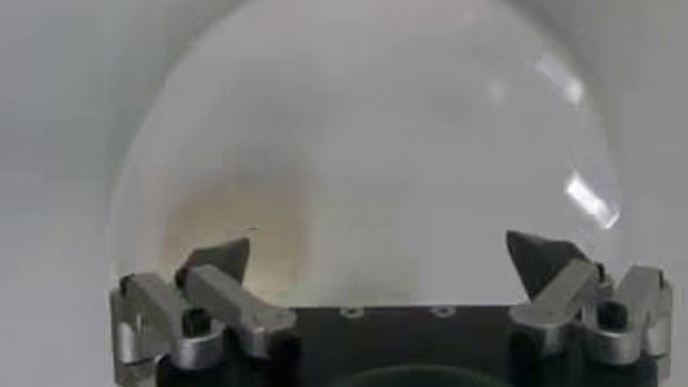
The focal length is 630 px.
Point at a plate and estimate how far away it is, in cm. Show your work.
Location: (368, 85)
Edges: (135, 140), (604, 130)
Apparent size = √((604 − 135)² + (140 − 130)²) = 469 px
Real size ≈ 29.0 cm
Distance from the camera = focal length × real size ÷ apparent size = 630 × 29.0 ÷ 469 = 39.0 cm
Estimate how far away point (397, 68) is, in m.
0.39
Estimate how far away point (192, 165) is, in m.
0.36
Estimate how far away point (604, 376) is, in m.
0.14
